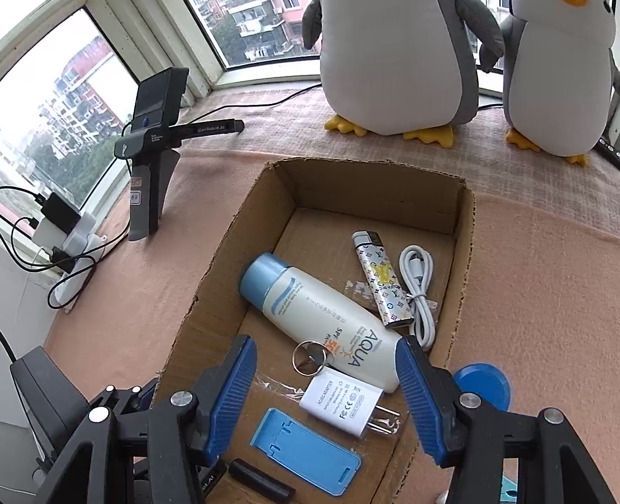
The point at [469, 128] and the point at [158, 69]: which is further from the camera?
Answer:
the point at [158, 69]
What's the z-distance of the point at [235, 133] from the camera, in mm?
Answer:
408mm
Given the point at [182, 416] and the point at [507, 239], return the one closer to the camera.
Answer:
the point at [182, 416]
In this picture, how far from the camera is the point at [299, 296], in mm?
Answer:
212mm
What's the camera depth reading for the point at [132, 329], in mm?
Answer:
294mm
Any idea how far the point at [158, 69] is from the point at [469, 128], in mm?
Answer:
530mm
